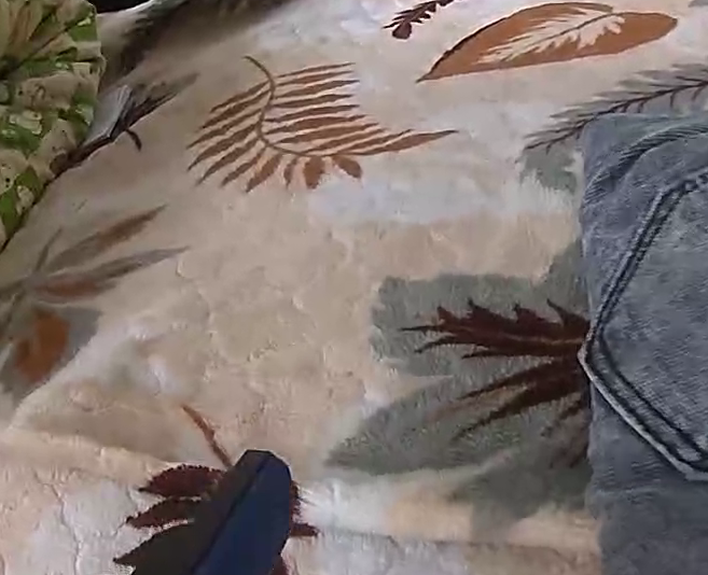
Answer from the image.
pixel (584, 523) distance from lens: 6.2 inches
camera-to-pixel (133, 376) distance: 9.6 inches
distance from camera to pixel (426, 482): 7.2 inches
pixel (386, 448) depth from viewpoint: 7.8 inches
